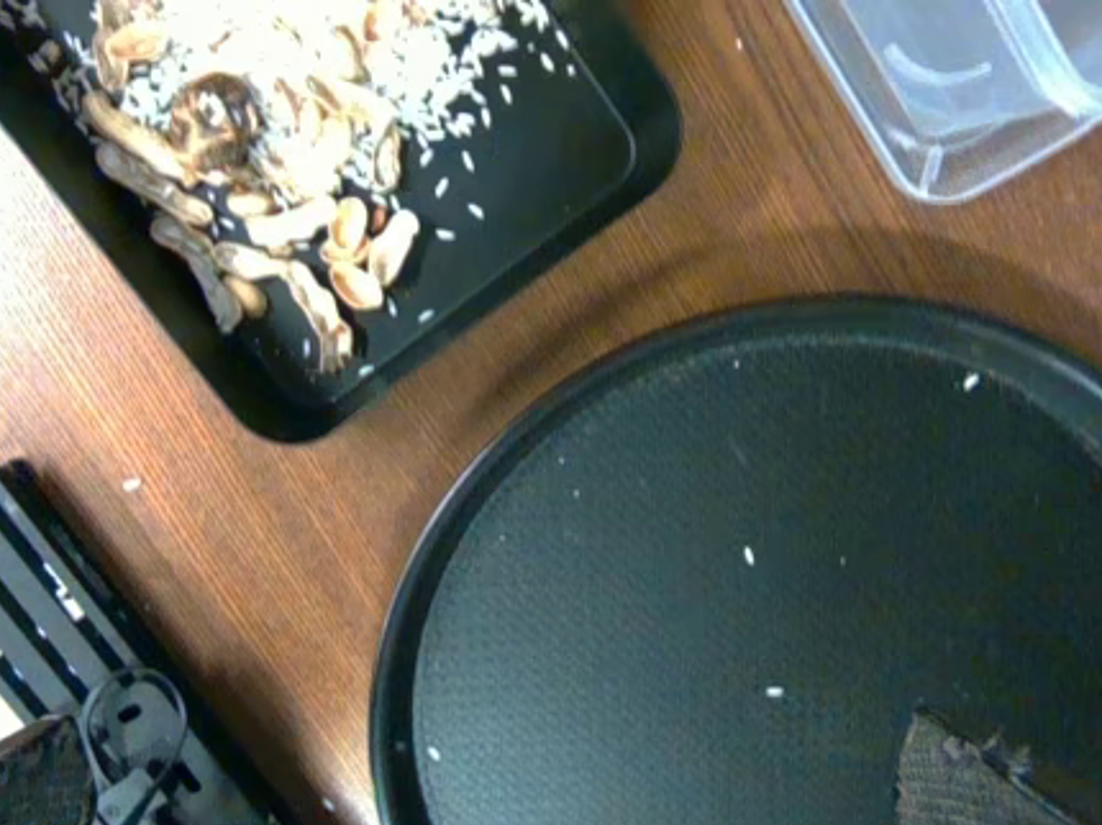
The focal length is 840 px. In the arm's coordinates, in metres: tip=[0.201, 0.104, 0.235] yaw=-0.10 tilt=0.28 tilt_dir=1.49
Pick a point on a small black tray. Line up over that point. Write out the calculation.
Small black tray: pixel (575, 155)
Going straight down, the gripper lands at: (508, 445)
Gap right in the picture ≈ 0.025 m
Gap up in the picture ≈ 0.112 m
Picture right, in the arm's axes = (cos(yaw), sin(yaw)) = (cos(-0.10), sin(-0.10)) = (0.995, -0.100)
Picture up, in the arm's axes = (-sin(yaw), cos(yaw)) = (0.100, 0.995)
Move = gap right × picture right + gap up × picture up = 0.025 × (0.995, -0.100) + 0.112 × (0.100, 0.995) = (0.036, 0.109) m
New position = tip + move = (0.201, 0.104) + (0.036, 0.109) = (0.237, 0.213) m
Distance to move = √(0.036² + 0.109²) = 0.115 m
Already lined up (within 0.02 m)? 0.115 ≥ 0.02, so no
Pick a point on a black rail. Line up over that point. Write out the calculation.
Black rail: pixel (65, 639)
Going straight down, the gripper lands at: (508, 445)
Gap right in the picture ≈ -0.183 m
Gap up in the picture ≈ -0.083 m
Picture right, in the arm's axes = (cos(yaw), sin(yaw)) = (cos(-0.10), sin(-0.10)) = (0.995, -0.100)
Picture up, in the arm's axes = (-sin(yaw), cos(yaw)) = (0.100, 0.995)
Move = gap right × picture right + gap up × picture up = -0.183 × (0.995, -0.100) + (-0.083) × (0.100, 0.995) = (-0.190, -0.064) m
New position = tip + move = (0.201, 0.104) + (-0.190, -0.064) = (0.011, 0.040) m
Distance to move = √((-0.190)² + (-0.064)²) = 0.200 m
Already lined up (within 0.02 m)? 0.200 ≥ 0.02, so no
